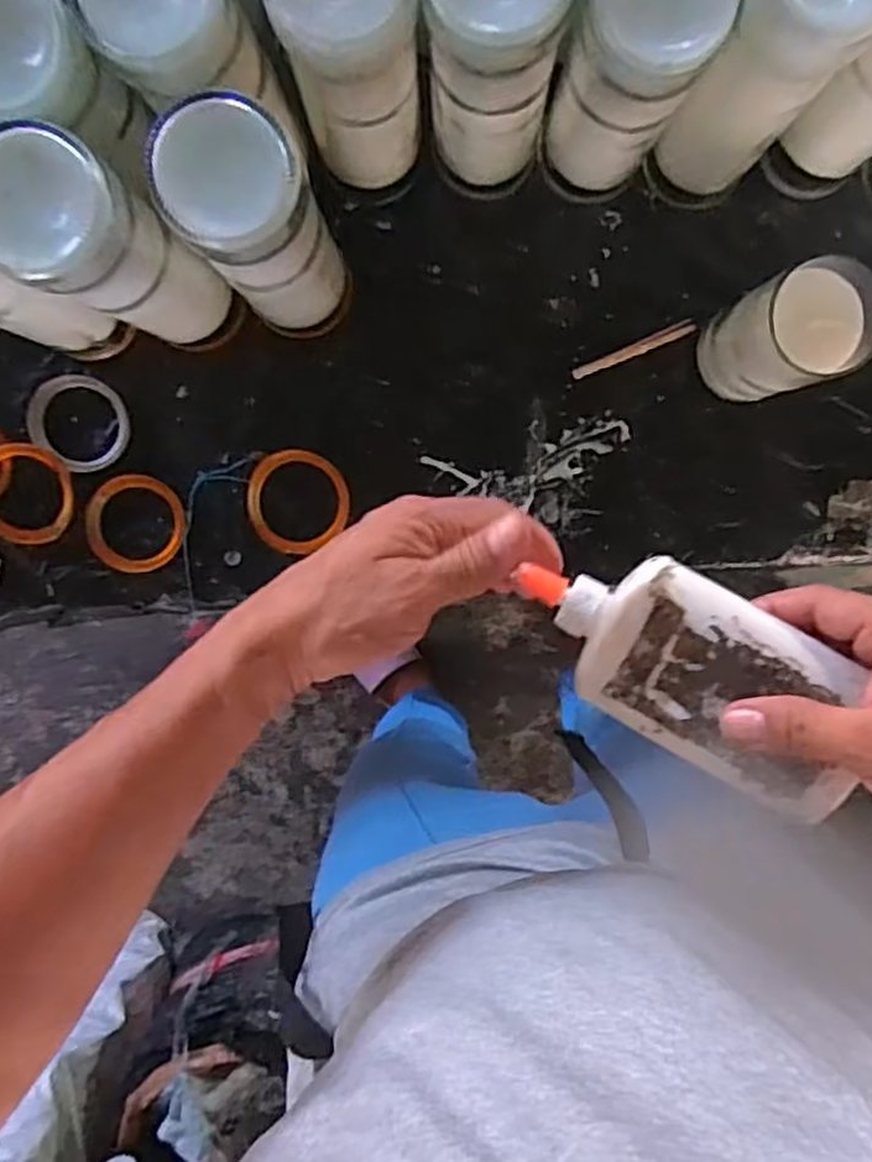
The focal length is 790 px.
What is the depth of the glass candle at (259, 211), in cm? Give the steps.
Opposite edges: (195, 95), (297, 333)
Actual size ≈ 14.8 cm
Apparent size = √((297 - 195)² + (333 - 95)²) = 259 px
Distance = focal length · actual size / apparent size = 790 · 14.8 / 259 = 45.1 cm
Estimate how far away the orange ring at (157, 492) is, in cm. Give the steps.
Opposite edges: (84, 524), (187, 524)
Actual size ≈ 7.4 cm
Apparent size = 187 - 84 = 103 px
Distance = focal length · actual size / apparent size = 790 · 7.4 / 103 = 56.8 cm
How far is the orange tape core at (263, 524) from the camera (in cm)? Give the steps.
Opposite edges: (298, 448), (298, 557)
Actual size ≈ 7.8 cm
Apparent size = 557 - 448 = 109 px
Distance = focal length · actual size / apparent size = 790 · 7.8 / 109 = 56.5 cm
